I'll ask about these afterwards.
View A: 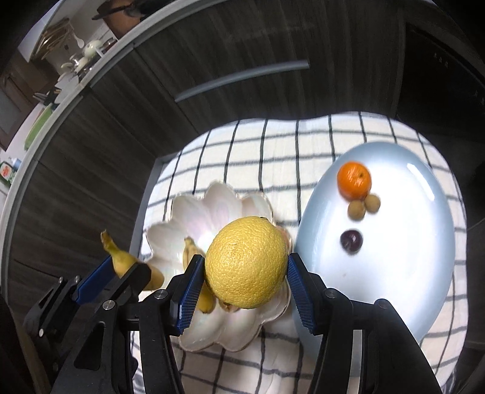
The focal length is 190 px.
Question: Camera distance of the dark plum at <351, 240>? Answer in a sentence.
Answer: Its depth is about 0.184 m.

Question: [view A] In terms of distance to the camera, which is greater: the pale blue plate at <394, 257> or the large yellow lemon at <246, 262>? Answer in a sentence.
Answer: The pale blue plate is the farther one.

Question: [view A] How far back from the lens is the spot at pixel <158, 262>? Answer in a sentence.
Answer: The depth is 0.231 m.

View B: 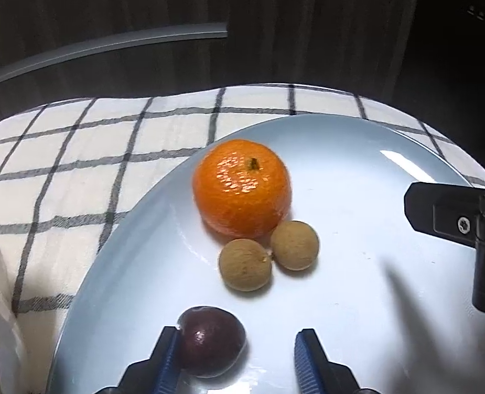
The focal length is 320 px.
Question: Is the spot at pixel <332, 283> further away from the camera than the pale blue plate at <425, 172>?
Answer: No

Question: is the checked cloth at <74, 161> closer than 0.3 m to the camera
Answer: Yes

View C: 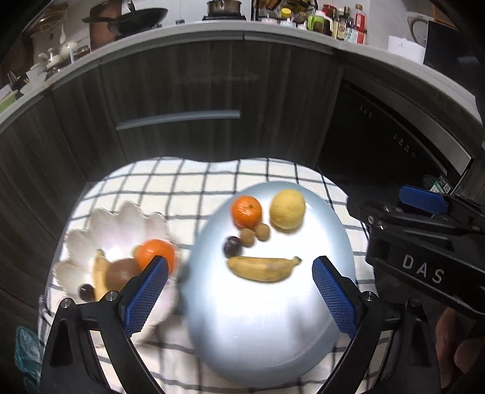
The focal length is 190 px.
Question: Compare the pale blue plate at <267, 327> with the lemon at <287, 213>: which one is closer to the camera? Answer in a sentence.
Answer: The nearer one is the pale blue plate.

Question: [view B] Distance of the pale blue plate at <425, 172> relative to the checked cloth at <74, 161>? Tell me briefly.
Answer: Roughly 0.244 m.

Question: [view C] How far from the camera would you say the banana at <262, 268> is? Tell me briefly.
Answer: Maybe 0.218 m.

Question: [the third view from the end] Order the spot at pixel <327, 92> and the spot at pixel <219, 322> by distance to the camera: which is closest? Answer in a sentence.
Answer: It's the spot at pixel <219, 322>.

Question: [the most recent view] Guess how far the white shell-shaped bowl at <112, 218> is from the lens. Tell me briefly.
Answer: About 0.234 m.

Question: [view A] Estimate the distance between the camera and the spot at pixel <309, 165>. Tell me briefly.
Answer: Somewhere near 0.267 m.

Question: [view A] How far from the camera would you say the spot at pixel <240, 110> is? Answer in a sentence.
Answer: That's 0.761 m.

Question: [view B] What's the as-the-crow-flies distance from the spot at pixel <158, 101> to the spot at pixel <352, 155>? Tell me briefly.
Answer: ~0.170 m

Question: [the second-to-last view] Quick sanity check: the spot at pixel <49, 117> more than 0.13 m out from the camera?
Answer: Yes

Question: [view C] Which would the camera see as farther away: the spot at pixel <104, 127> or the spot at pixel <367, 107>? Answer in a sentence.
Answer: The spot at pixel <104, 127> is farther.

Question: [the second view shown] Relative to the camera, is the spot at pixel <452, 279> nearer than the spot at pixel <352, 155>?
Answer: Yes

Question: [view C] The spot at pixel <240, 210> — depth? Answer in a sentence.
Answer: It's 0.260 m away.

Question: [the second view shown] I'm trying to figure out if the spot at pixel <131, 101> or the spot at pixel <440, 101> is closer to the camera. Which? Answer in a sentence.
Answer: It looks like the spot at pixel <131, 101> is nearer.

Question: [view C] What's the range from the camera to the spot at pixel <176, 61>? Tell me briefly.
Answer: About 0.509 m from the camera.

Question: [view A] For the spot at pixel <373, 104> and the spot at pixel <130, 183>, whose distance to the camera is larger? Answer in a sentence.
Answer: The spot at pixel <130, 183> is deeper.

